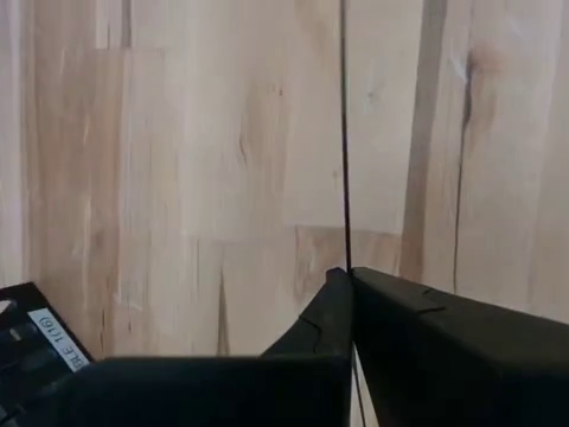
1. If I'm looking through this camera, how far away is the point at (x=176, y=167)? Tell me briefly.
Looks like 16 cm.
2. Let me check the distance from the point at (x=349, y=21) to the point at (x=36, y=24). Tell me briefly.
About 14 cm, straight-line.
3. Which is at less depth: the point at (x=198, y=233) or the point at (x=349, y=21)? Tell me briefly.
That's the point at (x=349, y=21).
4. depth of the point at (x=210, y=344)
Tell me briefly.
The camera is 16 cm from the point at (x=210, y=344).
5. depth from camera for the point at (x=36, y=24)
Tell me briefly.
It's 18 cm away.
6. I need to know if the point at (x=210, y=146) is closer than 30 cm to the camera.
Yes
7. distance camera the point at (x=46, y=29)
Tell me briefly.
That's 17 cm.
